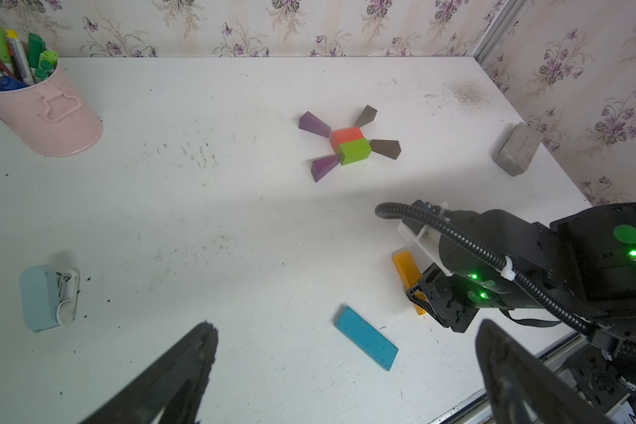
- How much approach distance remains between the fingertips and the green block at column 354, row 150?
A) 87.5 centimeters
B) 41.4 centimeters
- B
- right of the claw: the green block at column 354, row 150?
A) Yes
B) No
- A
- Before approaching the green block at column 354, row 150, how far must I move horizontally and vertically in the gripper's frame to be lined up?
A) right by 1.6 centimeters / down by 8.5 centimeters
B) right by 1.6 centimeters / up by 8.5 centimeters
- A
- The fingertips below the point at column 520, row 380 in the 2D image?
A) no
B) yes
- A
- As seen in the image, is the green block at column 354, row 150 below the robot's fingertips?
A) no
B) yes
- A
